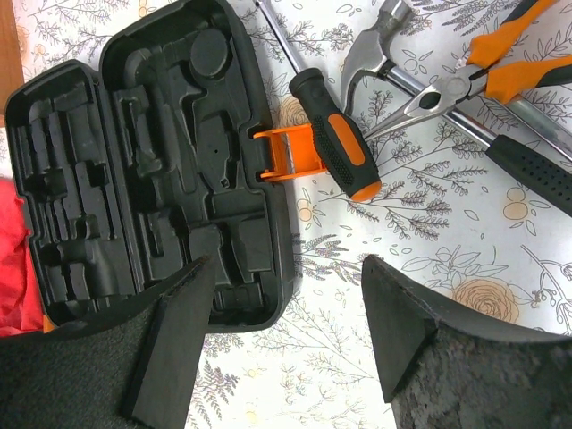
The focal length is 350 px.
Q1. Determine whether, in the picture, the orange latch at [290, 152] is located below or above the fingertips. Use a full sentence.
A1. The orange latch at [290, 152] appears above the fingertips in the picture.

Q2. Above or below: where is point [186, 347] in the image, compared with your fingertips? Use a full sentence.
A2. Point [186, 347] appears below the fingertips in the image.

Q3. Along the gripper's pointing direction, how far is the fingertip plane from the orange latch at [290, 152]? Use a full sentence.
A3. Moving straight along its axis, the tool tip reaches the level of the orange latch at [290, 152] after 129 mm.

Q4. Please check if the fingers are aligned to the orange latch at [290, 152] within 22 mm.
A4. Nope.

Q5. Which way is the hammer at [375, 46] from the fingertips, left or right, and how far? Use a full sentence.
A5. Compared with the fingertips, the hammer at [375, 46] sits off to the side by 55 mm right.

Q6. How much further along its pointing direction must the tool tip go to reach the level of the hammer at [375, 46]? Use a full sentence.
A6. Along where the gripper points, the separation between its tips and the hammer at [375, 46] is 142 mm.

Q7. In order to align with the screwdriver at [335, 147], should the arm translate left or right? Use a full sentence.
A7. To reach the screwdriver at [335, 147], the hand has to go right.

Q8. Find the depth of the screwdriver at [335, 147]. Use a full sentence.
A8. The estimated depth of the screwdriver at [335, 147] from the camera is 221 mm.

